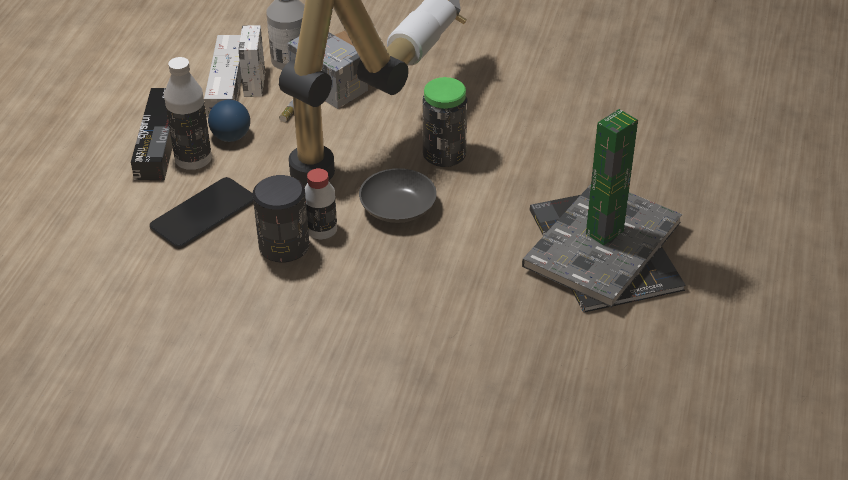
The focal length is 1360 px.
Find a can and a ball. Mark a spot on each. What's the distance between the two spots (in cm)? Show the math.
Can: pixel (281, 218), depth ≈ 190.4 cm
Ball: pixel (229, 120), depth ≈ 212.4 cm
Offset across the image ≈ 18.8 cm
Depth offset = 212.4 - 190.4 = 22.0 cm
Straight-line distance = √(offset across the image² + depth offset²) = √(18.8² + 22.0²) = 28.9 cm
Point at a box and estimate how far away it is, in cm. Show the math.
Pixel: (153, 140)
Edges: (139, 131), (170, 139)
Size in pixels = √((170 - 139)² + (139 - 131)²) = 32 px
Real size ≈ 5.3 cm
Distance from the camera = focal length · real size / size in pixels = 1360 · 5.3 / 32 = 225.2 cm
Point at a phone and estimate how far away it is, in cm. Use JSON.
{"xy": [202, 212], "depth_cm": 203.5}
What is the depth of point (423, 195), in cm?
205.9
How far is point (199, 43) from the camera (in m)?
2.371
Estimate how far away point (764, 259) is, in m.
1.968
